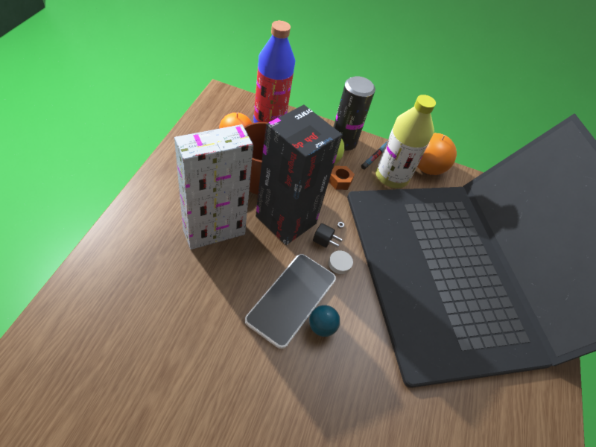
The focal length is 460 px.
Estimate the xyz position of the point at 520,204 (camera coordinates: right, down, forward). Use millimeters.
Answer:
(366, -31, 753)

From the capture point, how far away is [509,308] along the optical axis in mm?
694

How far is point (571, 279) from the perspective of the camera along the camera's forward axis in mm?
665

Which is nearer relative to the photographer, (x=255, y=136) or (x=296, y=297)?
(x=296, y=297)

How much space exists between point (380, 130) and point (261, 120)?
4.002 ft

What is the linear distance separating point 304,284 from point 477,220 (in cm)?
33.9

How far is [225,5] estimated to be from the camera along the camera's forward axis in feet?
7.869

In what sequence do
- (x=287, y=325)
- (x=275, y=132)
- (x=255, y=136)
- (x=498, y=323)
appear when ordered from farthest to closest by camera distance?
(x=255, y=136)
(x=498, y=323)
(x=287, y=325)
(x=275, y=132)

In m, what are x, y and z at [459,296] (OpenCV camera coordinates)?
(0.245, 0.111, 0.694)

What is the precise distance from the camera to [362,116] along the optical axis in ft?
2.636

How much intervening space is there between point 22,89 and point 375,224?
5.569ft

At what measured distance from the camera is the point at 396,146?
2.503 ft

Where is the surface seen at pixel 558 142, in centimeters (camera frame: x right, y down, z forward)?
(42.0, -13.0, 73.7)

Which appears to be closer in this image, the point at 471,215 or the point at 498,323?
the point at 498,323

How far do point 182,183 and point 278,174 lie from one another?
0.129 metres

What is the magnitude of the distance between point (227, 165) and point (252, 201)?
19.1 centimetres

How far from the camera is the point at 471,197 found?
822 mm

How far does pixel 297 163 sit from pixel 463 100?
1.872 m

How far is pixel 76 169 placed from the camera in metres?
1.610

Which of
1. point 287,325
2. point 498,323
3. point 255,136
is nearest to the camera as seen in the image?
point 287,325

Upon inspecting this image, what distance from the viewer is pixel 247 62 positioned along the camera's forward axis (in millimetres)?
2131

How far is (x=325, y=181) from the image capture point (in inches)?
26.09
